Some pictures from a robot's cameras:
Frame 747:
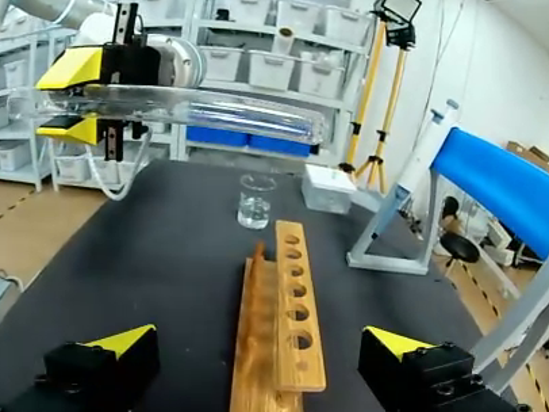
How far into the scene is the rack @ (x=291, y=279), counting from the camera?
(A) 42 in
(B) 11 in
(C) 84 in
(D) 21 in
B
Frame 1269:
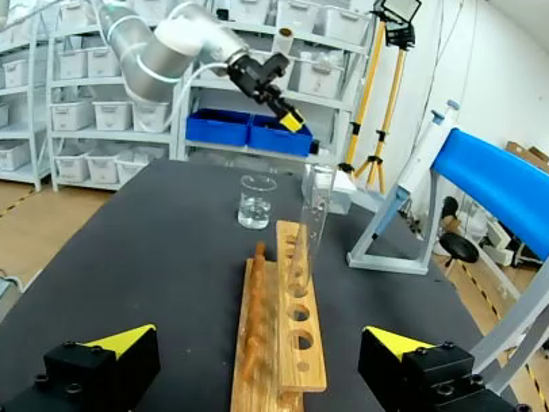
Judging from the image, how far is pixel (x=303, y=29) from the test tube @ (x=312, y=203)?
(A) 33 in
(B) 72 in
B
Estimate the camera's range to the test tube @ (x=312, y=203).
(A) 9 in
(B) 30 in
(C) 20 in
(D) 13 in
A
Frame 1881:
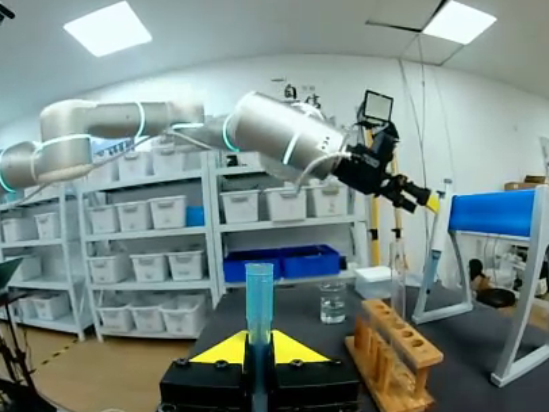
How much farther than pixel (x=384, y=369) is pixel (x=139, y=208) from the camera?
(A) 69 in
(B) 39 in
A
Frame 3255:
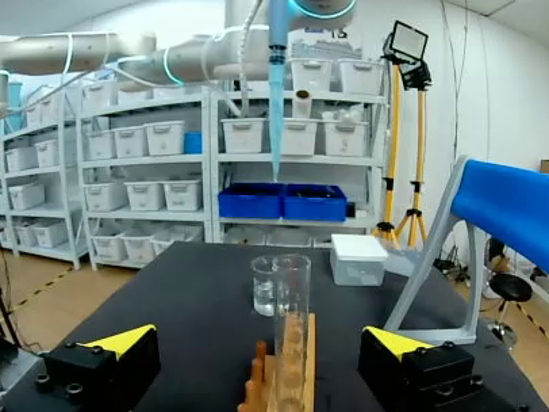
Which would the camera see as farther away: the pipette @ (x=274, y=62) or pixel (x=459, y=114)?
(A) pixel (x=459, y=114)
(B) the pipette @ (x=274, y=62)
A
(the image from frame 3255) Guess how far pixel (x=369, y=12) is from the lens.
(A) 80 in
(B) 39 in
A
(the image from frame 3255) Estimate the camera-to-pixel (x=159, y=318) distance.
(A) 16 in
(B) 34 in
A
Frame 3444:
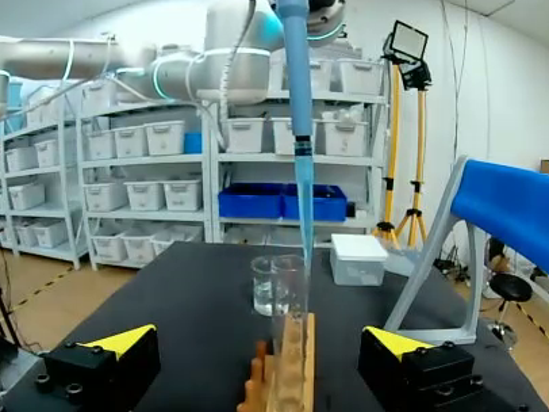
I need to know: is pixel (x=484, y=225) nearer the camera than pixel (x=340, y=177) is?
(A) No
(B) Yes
B
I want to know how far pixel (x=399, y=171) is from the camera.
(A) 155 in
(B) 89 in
B
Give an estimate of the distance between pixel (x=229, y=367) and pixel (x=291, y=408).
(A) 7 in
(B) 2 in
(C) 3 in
A
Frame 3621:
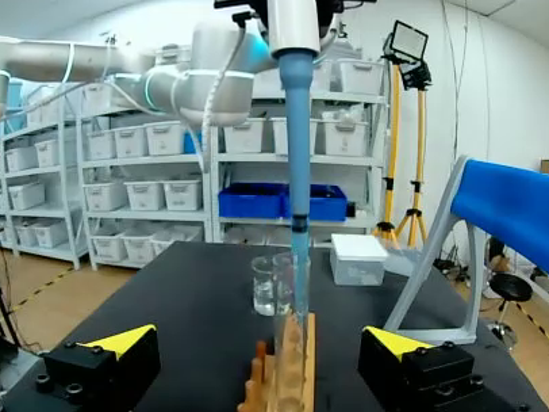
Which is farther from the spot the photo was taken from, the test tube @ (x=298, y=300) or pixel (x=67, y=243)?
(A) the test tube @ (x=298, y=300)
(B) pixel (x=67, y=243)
B
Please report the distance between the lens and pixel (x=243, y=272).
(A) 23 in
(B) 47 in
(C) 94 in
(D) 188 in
A
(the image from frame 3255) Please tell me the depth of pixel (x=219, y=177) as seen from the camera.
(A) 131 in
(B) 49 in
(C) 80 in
C
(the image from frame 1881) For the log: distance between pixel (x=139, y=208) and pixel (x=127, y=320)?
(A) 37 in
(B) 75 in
A
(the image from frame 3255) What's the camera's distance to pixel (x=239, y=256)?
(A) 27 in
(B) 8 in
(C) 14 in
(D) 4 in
A
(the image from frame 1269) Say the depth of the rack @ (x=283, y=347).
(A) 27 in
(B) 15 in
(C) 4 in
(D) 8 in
D
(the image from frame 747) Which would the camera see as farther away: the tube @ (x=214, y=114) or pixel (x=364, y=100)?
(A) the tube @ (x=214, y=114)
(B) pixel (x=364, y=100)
B
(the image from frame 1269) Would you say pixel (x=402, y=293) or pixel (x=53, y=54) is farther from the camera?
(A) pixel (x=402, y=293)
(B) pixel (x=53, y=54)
B
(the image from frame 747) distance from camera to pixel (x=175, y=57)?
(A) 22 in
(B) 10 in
B
